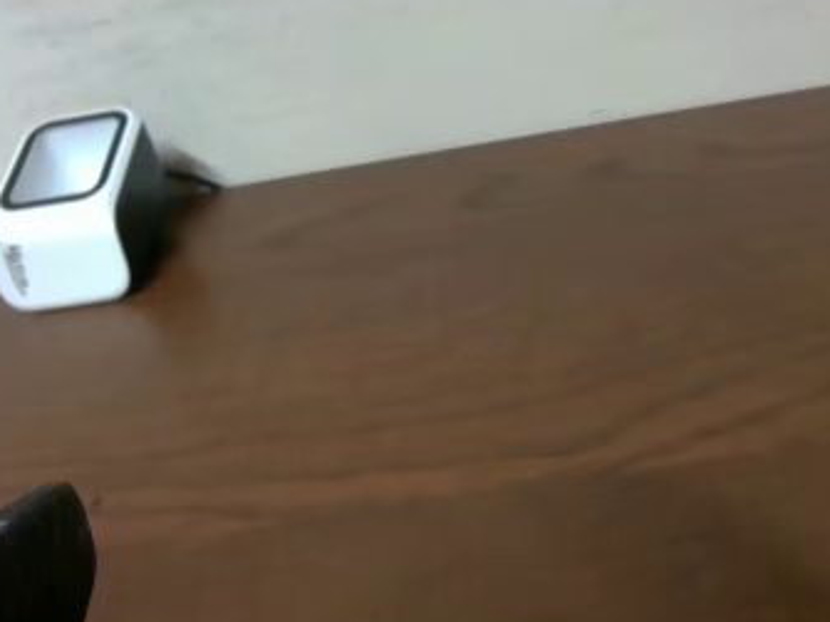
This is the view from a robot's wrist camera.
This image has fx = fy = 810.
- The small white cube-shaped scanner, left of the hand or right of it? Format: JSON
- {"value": "left"}
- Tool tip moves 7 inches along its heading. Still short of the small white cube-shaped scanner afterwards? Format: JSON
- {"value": true}
